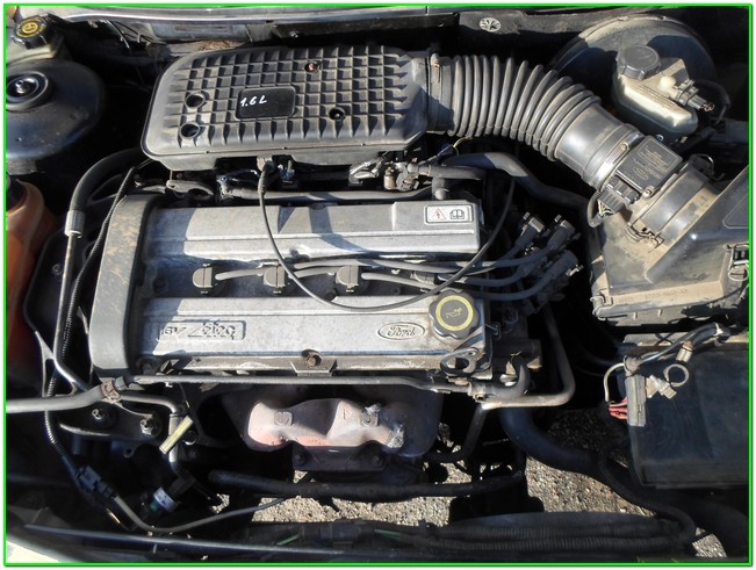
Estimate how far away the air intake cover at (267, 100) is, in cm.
79.8
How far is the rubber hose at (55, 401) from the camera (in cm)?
66.2
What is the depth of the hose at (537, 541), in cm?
66.0
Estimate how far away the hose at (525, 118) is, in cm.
75.7
